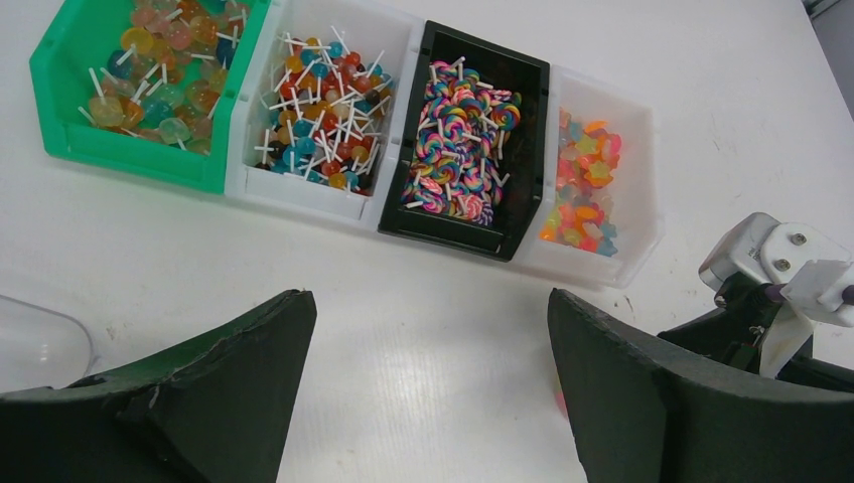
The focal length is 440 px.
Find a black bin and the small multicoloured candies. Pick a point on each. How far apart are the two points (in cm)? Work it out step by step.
Black bin: pixel (524, 151), depth: about 39.0 cm
Small multicoloured candies: pixel (322, 111), depth: about 38.4 cm
Difference in the image plane: about 18.2 cm
Depth difference = 39.0 - 38.4 = 0.6 cm
Straight-line distance = sqrt(difference in the image plane^2 + depth difference^2) = sqrt(18.2^2 + 0.6^2) = 18.2 cm
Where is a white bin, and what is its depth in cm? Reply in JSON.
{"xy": [292, 191], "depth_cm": 34.2}
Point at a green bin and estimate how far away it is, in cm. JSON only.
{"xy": [151, 161], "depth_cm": 32.4}
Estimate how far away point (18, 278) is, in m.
0.311
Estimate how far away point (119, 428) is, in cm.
6.0
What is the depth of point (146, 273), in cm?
33.5
